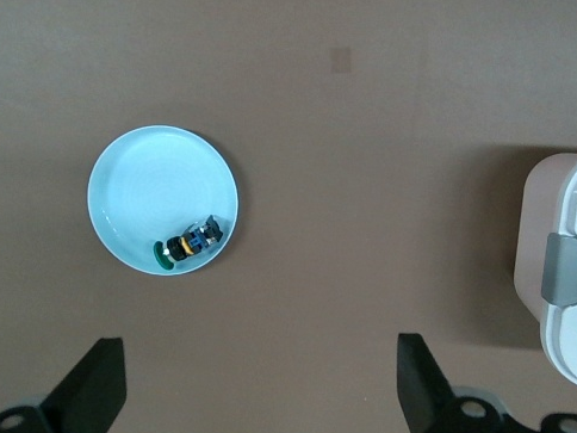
the blue plate seen at <147, 187> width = 0.187 m
camera depth of the blue plate seen at <147, 187> = 0.575 m
